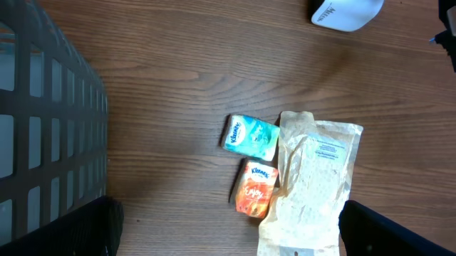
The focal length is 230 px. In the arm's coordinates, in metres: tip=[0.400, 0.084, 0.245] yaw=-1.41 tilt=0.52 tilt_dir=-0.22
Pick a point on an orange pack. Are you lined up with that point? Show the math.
Orange pack: at (252, 191)
Where the gripper would land: (193, 154)
Gap right in the picture: about 0.083 m
Gap up in the picture: about -0.051 m
Picture right, in the arm's axes = (cos(yaw), sin(yaw)) = (cos(-1.41), sin(-1.41)) = (0.160, -0.987)
Picture up, in the arm's axes = (-sin(yaw), cos(yaw)) = (0.987, 0.160)
Move = gap right * picture right + gap up * picture up = 0.083 * (0.160, -0.987) + (-0.051) * (0.987, 0.160) = (-0.037, -0.090) m
Goal = tip + move = (0.400, 0.084) + (-0.037, -0.090) = (0.363, -0.006) m
Distance to move = sqrt((-0.037)^2 + (-0.090)^2) = 0.097 m
Lined up (within 0.02 m)? 0.097 >= 0.02, so no
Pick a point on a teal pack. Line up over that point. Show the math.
Teal pack: at (251, 137)
Where the gripper would land: (193, 154)
Gap right in the picture: about 0.078 m
Gap up in the picture: about 0.027 m
Picture right, in the arm's axes = (cos(yaw), sin(yaw)) = (cos(-1.41), sin(-1.41)) = (0.160, -0.987)
Picture up, in the arm's axes = (-sin(yaw), cos(yaw)) = (0.987, 0.160)
Move = gap right * picture right + gap up * picture up = 0.078 * (0.160, -0.987) + 0.027 * (0.987, 0.160) = (0.039, -0.073) m
Goal = tip + move = (0.400, 0.084) + (0.039, -0.073) = (0.439, 0.011) m
Distance to move = sqrt(0.039^2 + (-0.073)^2) = 0.083 m
Lined up to begin with (within 0.02 m)? 0.083 >= 0.02, so no
